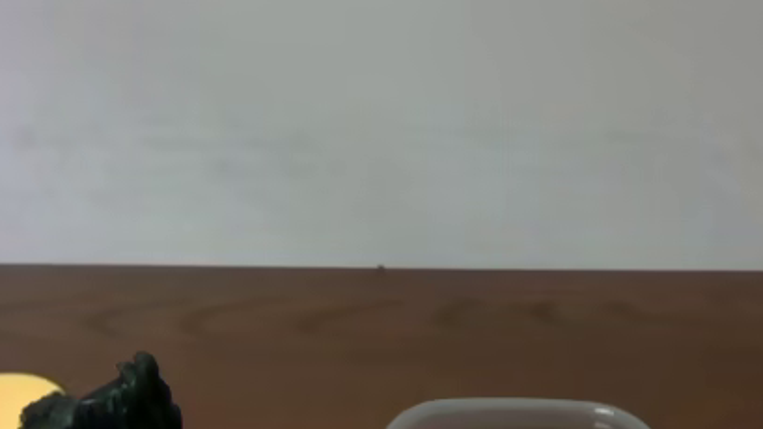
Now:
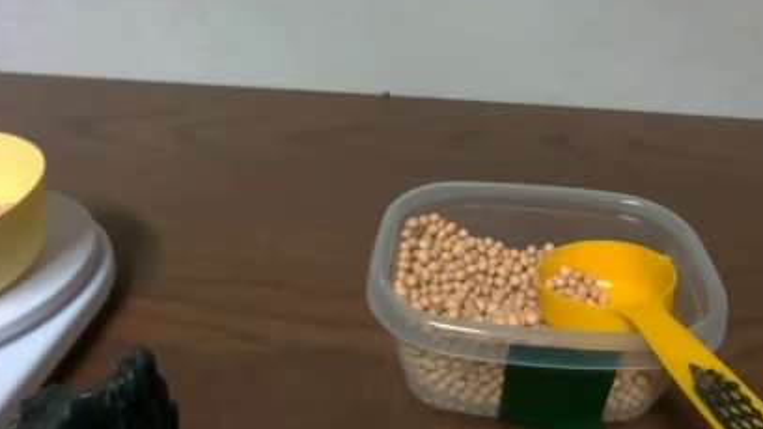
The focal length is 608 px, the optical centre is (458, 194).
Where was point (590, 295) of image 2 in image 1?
out of view
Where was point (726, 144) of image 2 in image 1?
[701, 301]
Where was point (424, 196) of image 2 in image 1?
[415, 416]
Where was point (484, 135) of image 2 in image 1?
[472, 308]
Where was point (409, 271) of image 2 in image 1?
out of view
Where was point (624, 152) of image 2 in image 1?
[604, 318]
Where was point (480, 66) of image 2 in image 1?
[466, 237]
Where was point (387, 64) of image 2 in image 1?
[380, 240]
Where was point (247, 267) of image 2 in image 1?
out of view
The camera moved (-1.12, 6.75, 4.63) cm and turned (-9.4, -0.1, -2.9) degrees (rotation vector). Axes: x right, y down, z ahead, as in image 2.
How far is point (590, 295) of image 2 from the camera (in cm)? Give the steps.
Same point in image 1: out of view, so can't triangulate
Estimated depth ≈ 29.3 cm
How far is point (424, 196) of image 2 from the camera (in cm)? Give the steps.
Same point in image 1: (415, 416)
Lens distortion: small
With the camera's turn undone = (415, 416) rotated by (9.4, 0.1, 2.9) degrees = (410, 306)
Parallax in y = 306 − 196 = 110 px
Pixels from centre = 306 − 194 = 112 px
Depth = (focal length × move down − pixels from centre × move ahead) ÷ parallax = (608 × 6.75 − 112 × 4.63) ÷ 110 = (4104 − 518.56) ÷ 110 = 3585.44 ÷ 110 = 32.6 cm
